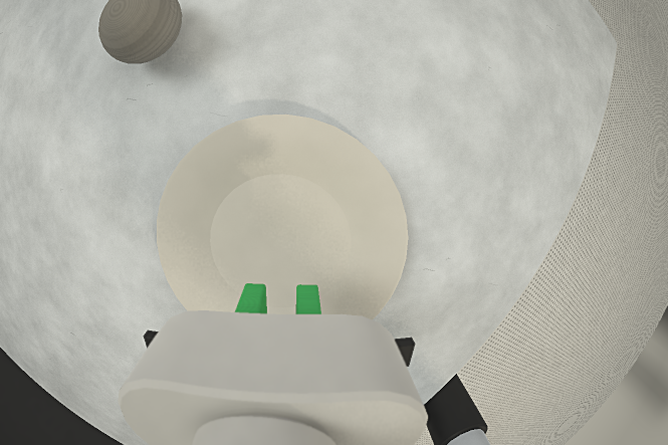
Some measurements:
(1) Along the gripper's pointing direction, how far is the fingertip plane from the ball? (in millimetres) Number only.
Solution: 14
(2) How far does the arm still need to advance before the fingertips are even with the plate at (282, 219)? (in millimetres) Number only.
Solution: 67
(3) how much to nudge the hand left or right for the ball
(in millimetres) Number only. Positive means left.
Solution: 92
(4) With 40 millimetres more along my pointing direction, would I still be short of pixel (470, 4)? Return a boolean.
Solution: True
(5) Should you shift left or right to be lined up with pixel (217, 235)?
Solution: left
(6) Pixel (470, 4): lateral and vertical shift needed to align the TCP? (in millimetres) Number only. Positive means left and up.
Solution: [-166, 232]
(7) From the wrist camera view, is pixel (212, 182) on the gripper's left side? Return a boolean.
Solution: True
(8) aligned with the plate within 20 millimetres? Return a boolean.
Solution: False
